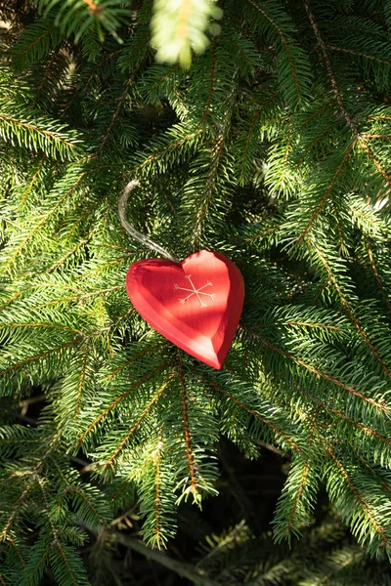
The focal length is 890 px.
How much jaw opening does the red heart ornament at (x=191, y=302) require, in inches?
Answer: 3.1 in, roughly.
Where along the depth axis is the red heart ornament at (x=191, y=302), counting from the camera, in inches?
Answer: It's about 23.2 in away.
